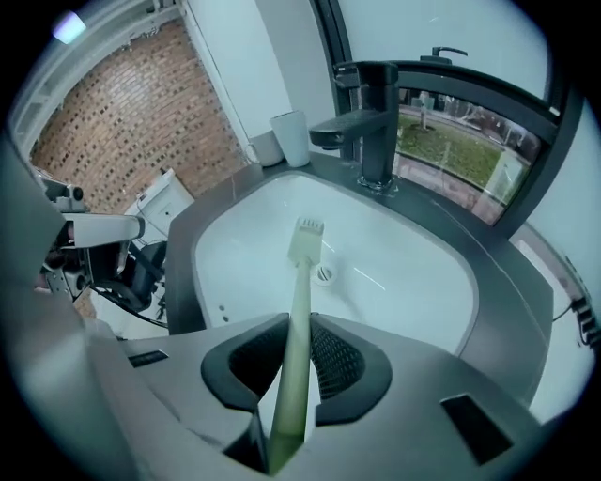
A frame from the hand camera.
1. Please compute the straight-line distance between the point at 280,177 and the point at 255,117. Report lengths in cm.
145.0 cm.
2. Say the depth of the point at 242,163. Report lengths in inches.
118.1 in.
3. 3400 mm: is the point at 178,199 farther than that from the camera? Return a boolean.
False
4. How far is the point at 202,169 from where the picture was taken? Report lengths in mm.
2500 mm.
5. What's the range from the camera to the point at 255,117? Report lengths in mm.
1274 mm.
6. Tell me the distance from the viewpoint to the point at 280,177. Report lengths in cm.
52.0 cm.
